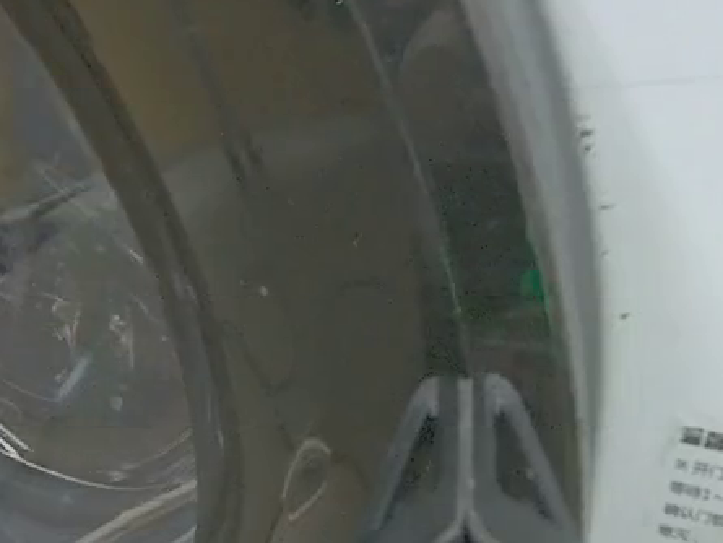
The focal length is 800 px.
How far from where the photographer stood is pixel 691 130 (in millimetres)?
150

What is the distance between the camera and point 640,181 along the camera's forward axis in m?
0.16

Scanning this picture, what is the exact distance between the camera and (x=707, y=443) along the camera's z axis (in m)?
0.17

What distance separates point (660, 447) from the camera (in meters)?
0.18

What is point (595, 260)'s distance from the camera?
0.16 metres

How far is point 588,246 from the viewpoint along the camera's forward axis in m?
0.16
